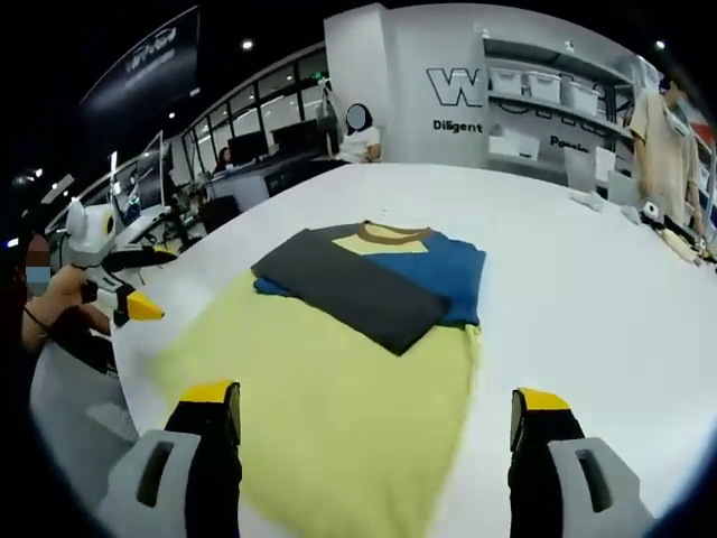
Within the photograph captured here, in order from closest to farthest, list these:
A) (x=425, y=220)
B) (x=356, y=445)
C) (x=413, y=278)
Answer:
(x=356, y=445) < (x=413, y=278) < (x=425, y=220)

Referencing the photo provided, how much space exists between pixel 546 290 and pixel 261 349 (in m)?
0.358

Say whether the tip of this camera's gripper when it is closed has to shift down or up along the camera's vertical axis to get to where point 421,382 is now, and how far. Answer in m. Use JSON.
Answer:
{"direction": "down", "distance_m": 0.033}

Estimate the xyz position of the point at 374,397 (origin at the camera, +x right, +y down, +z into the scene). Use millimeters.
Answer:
(3, 98, 181)

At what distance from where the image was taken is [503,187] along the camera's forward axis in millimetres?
617

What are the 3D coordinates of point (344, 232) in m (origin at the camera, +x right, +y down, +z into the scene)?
(-0.050, -0.088, 0.430)

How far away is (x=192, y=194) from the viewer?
11.058ft

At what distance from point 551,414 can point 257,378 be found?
0.777 ft

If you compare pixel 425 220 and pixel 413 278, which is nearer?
pixel 413 278

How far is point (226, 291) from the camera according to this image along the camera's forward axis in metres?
0.326

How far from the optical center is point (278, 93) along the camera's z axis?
110.87 inches

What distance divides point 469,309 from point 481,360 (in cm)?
6.0

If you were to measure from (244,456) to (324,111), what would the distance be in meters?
2.781

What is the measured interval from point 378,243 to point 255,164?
8.614 ft

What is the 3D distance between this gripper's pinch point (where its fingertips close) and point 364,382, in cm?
7.6

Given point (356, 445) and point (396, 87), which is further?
point (396, 87)

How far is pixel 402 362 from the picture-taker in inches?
8.12

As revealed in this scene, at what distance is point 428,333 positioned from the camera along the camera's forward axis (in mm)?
230

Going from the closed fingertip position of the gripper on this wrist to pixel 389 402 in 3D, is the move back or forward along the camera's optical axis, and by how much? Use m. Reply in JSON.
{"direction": "forward", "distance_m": 0.048}

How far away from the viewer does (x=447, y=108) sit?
6.262 feet

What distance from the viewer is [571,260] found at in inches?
11.59

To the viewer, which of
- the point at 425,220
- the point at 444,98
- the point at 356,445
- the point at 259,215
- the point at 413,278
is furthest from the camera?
the point at 444,98

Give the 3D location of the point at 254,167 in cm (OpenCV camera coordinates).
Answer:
(-119.8, -116.1, 202.2)

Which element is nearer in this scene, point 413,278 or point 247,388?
point 247,388

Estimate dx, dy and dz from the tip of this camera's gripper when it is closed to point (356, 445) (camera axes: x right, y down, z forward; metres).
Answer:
(-0.022, 0.070, 0.020)

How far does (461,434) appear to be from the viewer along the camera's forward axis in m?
0.144

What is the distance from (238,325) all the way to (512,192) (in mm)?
743
